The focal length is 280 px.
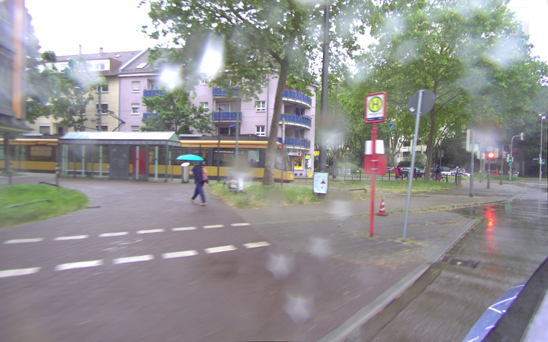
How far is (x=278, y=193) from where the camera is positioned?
12154 millimetres

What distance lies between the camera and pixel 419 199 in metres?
12.7

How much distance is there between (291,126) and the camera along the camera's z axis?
35821 mm

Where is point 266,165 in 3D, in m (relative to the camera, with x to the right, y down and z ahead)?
(-0.21, -0.11, 14.09)

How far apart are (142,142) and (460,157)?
59.7 metres

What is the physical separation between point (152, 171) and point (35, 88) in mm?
9373

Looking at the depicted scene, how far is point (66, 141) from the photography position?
63.2 feet

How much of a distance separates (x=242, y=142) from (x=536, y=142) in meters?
59.3

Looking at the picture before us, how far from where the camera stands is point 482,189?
1966cm

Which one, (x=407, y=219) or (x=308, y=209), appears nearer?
(x=407, y=219)

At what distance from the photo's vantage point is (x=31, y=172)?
2319cm

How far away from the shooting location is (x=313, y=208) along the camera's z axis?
970cm

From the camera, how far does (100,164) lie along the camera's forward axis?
737 inches

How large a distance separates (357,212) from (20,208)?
905 cm

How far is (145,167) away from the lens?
1815 centimetres

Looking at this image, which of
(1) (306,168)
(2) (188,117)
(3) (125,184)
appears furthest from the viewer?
(1) (306,168)

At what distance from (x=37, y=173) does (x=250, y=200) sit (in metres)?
21.3

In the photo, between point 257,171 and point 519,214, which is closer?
point 519,214

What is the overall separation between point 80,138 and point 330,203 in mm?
17521

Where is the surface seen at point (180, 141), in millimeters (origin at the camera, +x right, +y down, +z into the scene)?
(-6430, -1829, 20326)

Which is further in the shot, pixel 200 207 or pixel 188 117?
pixel 188 117

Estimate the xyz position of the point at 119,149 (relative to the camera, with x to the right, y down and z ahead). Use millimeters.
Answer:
(-9765, -1144, 18383)

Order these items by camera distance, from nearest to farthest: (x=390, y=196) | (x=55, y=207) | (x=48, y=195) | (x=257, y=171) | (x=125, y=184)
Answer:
(x=55, y=207) < (x=48, y=195) < (x=390, y=196) < (x=125, y=184) < (x=257, y=171)
